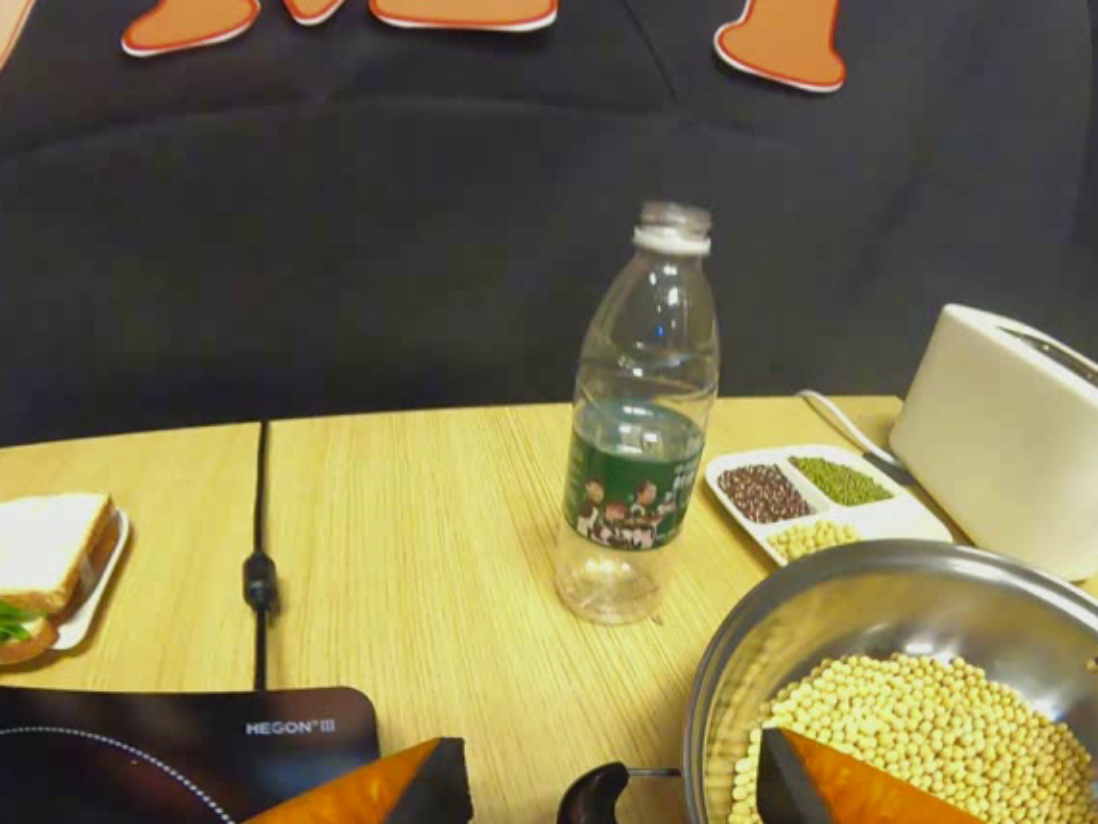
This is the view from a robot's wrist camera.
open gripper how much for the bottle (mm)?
52
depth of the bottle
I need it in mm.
222
